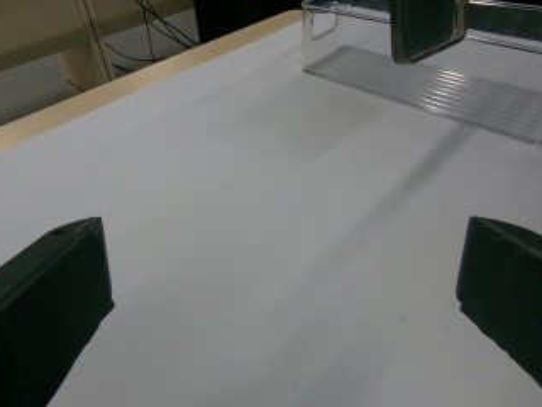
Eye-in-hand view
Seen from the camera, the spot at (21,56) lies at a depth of 1.358 m.
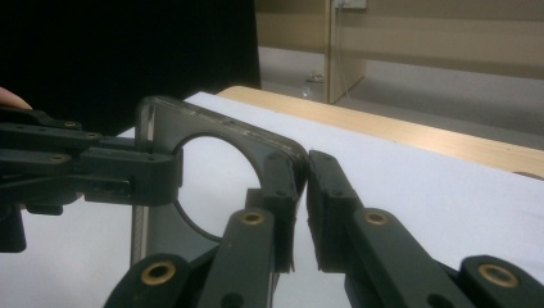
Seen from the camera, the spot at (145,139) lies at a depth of 0.122 m.
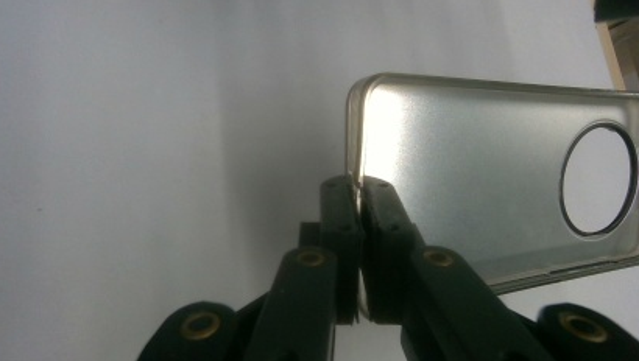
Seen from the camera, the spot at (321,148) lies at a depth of 0.176 m.
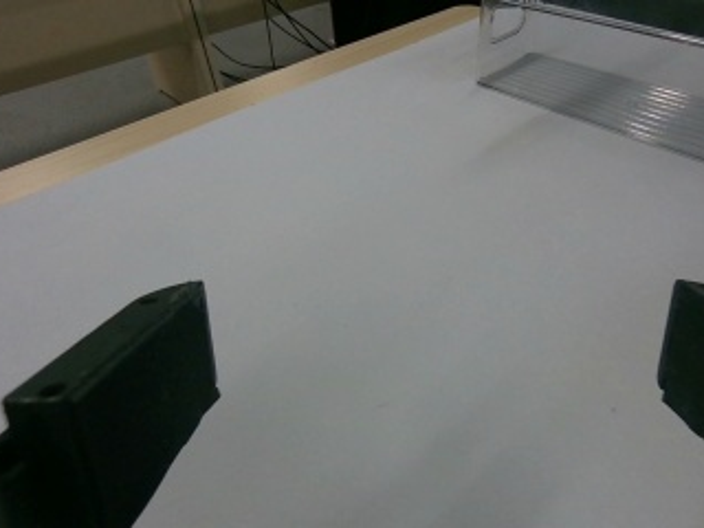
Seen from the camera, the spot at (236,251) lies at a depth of 0.284 m.
